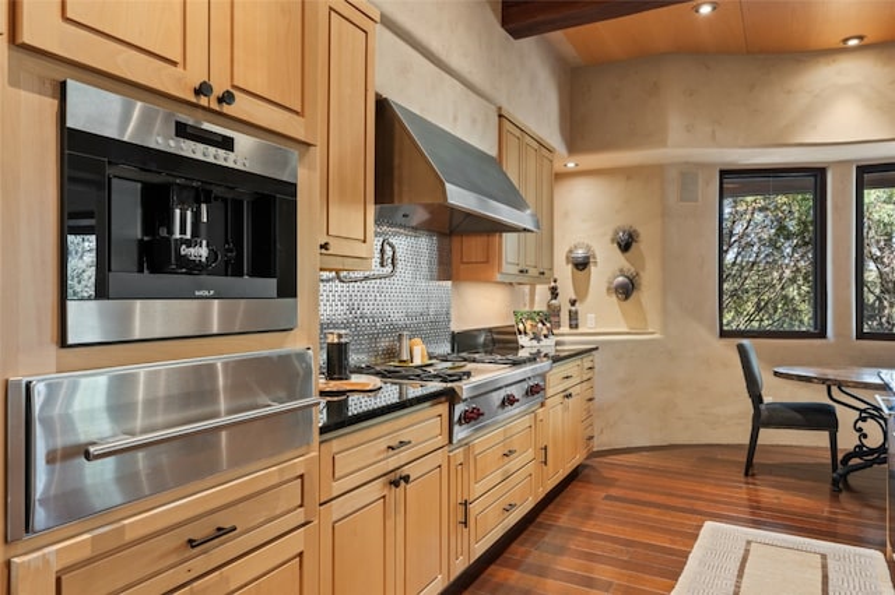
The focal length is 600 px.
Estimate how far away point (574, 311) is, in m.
5.539
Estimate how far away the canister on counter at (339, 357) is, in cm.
254.1
